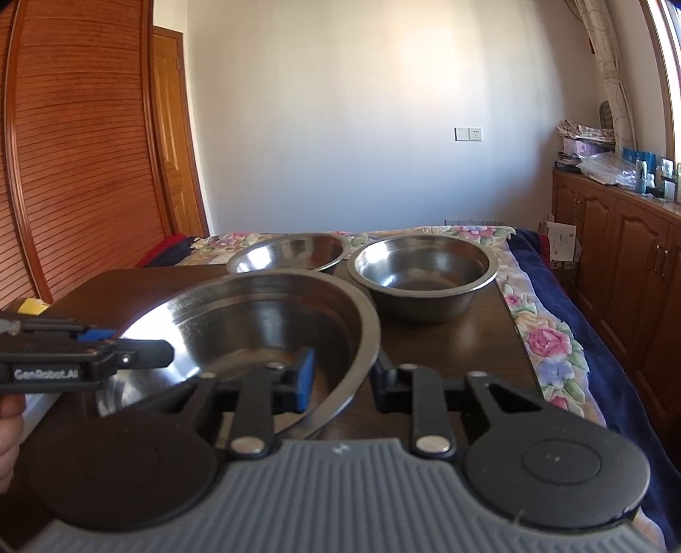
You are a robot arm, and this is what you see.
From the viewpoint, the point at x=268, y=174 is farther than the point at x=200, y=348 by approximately 1.9 meters.
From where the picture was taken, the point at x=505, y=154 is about 1.6 meters away.
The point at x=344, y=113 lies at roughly 1.8 meters from the camera.
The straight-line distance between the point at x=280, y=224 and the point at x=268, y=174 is 0.4 meters.
